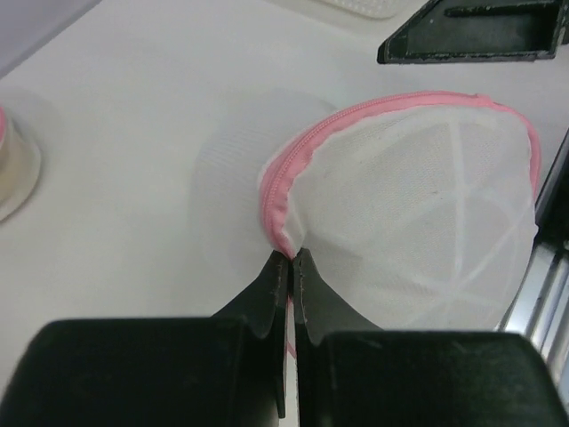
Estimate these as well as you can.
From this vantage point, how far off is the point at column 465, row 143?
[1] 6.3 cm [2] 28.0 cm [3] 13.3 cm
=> 3
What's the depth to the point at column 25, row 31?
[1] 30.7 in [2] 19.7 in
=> 2
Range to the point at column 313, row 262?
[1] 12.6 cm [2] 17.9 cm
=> 1
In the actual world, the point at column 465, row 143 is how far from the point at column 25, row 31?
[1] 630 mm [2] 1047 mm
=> 1
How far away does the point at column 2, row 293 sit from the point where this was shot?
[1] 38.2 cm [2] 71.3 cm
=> 1
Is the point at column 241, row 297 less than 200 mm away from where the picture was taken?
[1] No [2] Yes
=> 2
